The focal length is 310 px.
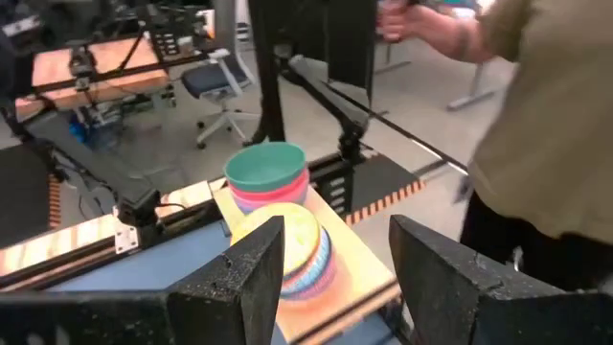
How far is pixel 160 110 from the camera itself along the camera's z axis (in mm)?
3163

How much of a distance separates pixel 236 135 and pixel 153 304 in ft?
9.240

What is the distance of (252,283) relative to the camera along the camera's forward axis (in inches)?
2.59

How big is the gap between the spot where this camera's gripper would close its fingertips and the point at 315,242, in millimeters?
297

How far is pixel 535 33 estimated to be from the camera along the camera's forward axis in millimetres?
525

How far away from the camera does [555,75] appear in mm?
512

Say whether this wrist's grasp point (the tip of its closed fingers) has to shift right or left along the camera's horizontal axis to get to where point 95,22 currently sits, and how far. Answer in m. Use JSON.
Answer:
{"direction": "left", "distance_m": 0.304}

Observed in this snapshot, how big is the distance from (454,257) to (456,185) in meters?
2.153

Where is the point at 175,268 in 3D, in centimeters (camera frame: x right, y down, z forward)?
(-30.1, 21.0, 69.6)

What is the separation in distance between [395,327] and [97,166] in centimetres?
70.0

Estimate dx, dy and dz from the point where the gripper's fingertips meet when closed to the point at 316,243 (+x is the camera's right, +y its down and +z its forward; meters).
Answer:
(-0.001, 0.069, 0.291)

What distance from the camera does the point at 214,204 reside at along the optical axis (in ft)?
2.729

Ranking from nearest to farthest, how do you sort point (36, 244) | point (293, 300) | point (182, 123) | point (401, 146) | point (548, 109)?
point (293, 300)
point (548, 109)
point (36, 244)
point (401, 146)
point (182, 123)

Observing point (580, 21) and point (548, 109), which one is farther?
point (548, 109)

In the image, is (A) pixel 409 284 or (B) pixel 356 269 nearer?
(A) pixel 409 284

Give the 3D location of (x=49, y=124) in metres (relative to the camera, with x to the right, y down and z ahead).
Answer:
(-0.543, -0.107, 0.640)

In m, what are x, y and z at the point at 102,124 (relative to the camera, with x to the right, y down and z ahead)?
(-1.866, -0.463, 2.765)

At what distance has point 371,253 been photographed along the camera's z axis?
0.533m

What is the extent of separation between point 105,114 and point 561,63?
3275 mm

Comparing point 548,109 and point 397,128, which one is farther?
point 397,128

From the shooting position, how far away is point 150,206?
71.0 centimetres

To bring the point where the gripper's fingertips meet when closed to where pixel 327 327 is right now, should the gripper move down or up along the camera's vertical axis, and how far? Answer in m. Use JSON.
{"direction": "down", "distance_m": 0.201}

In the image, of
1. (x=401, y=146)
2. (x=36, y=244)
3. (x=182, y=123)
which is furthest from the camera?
(x=182, y=123)

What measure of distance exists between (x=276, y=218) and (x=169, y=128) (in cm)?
308.6

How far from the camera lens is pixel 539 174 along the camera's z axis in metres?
0.581

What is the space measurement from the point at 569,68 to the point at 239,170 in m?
0.586

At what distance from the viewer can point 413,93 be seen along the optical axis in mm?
3148
